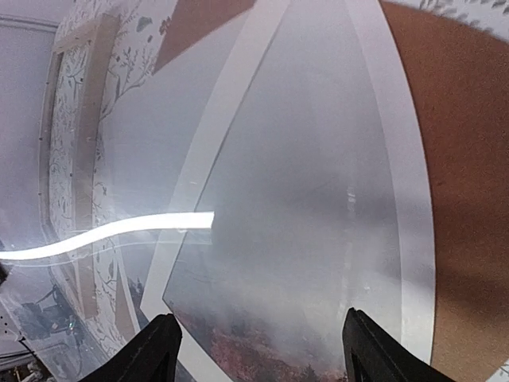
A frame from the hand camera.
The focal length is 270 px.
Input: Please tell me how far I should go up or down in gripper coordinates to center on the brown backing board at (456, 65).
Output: Up 9.8 cm.
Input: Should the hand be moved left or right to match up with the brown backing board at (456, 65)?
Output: Right.
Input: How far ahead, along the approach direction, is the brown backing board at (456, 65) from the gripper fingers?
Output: 3.6 cm.
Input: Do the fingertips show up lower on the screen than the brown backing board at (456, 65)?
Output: Yes.
